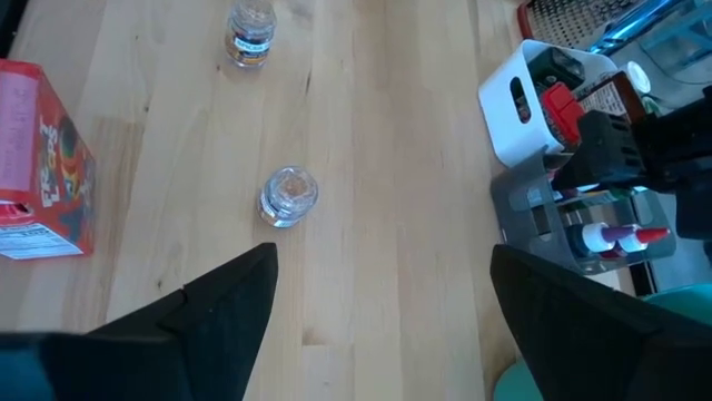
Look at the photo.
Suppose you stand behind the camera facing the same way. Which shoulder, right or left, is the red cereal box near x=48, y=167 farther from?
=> Right
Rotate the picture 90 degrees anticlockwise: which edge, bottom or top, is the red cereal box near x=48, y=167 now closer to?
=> Bottom
